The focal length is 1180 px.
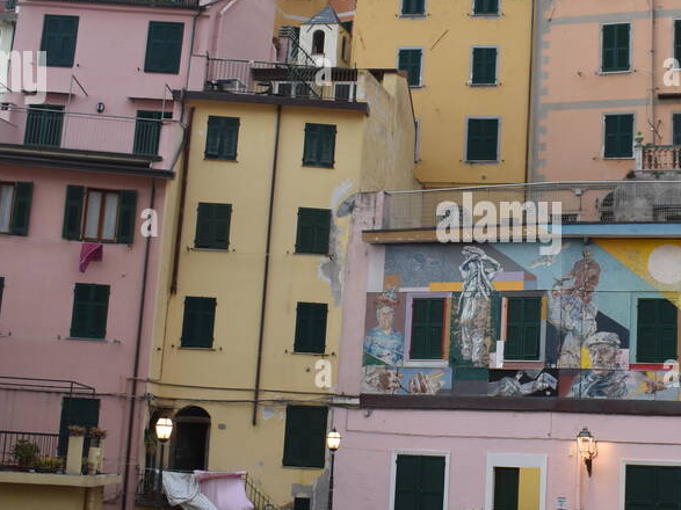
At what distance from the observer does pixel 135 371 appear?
109 feet

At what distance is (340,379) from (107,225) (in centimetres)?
802

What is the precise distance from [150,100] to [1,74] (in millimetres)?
12180

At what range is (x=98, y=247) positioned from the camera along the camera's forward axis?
110 ft

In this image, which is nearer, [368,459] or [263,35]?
[368,459]

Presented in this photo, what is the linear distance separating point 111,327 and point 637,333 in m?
14.4

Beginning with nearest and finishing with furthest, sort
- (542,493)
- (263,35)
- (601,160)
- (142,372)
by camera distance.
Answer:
1. (542,493)
2. (142,372)
3. (601,160)
4. (263,35)

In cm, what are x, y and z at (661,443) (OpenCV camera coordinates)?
(759, 447, 2715)

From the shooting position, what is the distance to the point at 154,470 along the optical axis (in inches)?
1279

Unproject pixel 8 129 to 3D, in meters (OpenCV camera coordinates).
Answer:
(-10.21, -3.90, 38.49)

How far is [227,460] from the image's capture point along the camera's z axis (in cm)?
3228

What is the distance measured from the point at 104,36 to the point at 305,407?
17.8 metres

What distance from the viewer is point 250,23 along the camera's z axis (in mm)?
45794

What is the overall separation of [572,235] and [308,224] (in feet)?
25.7

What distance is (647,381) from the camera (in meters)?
27.8

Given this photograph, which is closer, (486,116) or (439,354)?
(439,354)

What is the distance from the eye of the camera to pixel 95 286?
110ft

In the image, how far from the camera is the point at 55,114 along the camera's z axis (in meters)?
39.1

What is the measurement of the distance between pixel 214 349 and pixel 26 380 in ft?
16.5

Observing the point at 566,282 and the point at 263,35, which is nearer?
the point at 566,282

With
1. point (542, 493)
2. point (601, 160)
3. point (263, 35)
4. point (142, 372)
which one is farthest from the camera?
point (263, 35)

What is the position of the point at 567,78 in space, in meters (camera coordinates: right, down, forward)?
(7.90, -6.18, 40.53)

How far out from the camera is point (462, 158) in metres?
41.2
